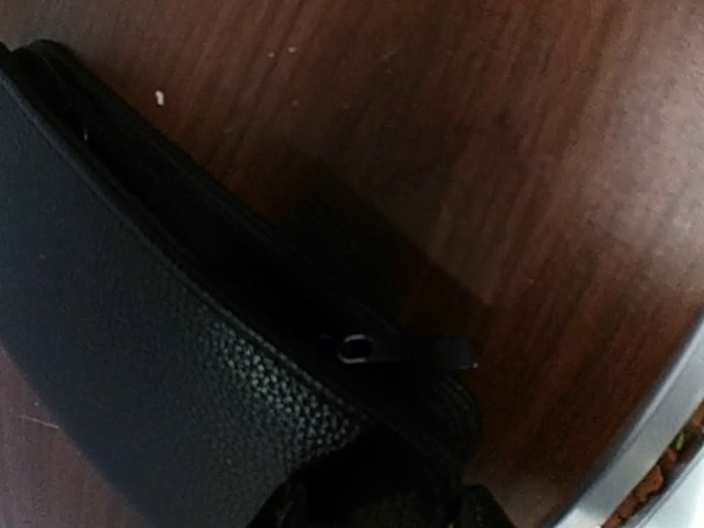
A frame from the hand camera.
Q1. Need the closer of the spot at <113, 55> and the spot at <625, 488> to the camera.
A1. The spot at <625, 488>

Q2. Depth check: which is nearer the camera, the case at <119, 329> or the spot at <31, 325>?
A2. The case at <119, 329>

Q3. How far is the case at <119, 329> away from the spot at <31, 325>?
A3. 4.9cm

Q4. Out of the spot at <101, 491> and the spot at <19, 212>, which one is the farther away?
A4. The spot at <101, 491>

Q5. I'd like the distance from the camera to the spot at <120, 196>.
A5. 10.2cm

Q6. Can you measure the spot at <101, 491> to the spot at <19, 212>?
A6. 13.0cm

Q7. Depth estimate for the spot at <661, 263>, please.
A7. 8.9cm

